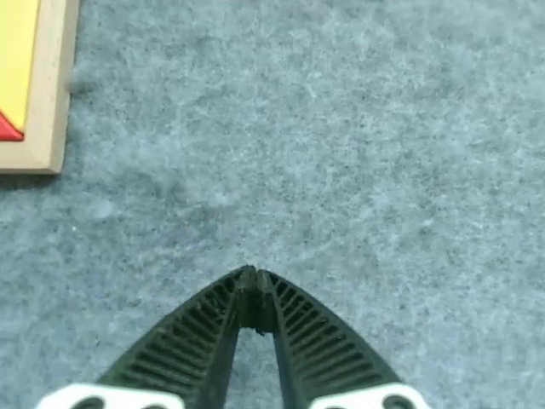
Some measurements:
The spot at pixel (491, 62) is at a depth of 15 centimeters.
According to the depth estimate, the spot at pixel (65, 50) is 14 centimeters from the camera.
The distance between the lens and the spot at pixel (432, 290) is 14 centimeters.
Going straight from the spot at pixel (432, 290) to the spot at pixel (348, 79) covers 8 centimeters.
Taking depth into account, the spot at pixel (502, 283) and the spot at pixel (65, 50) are 18 centimeters apart.
